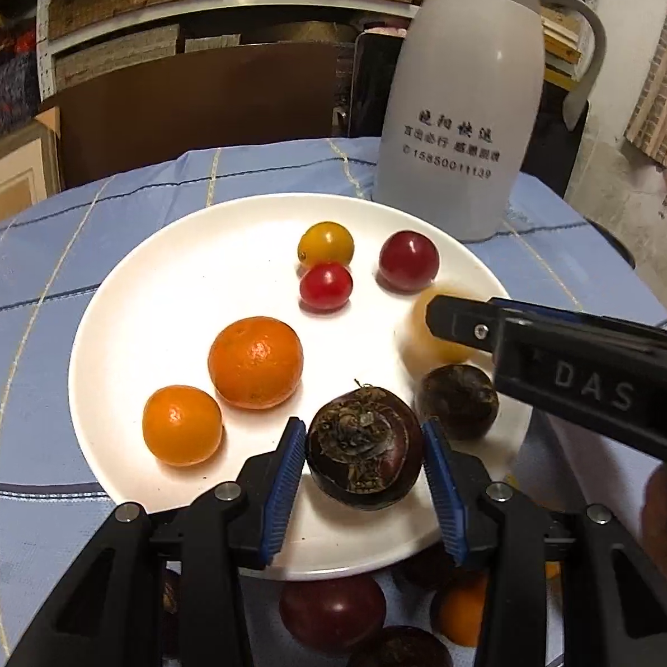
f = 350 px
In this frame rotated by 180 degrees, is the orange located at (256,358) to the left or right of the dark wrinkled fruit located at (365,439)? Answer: Right.
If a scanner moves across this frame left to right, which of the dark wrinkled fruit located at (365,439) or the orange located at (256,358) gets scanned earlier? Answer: The orange.
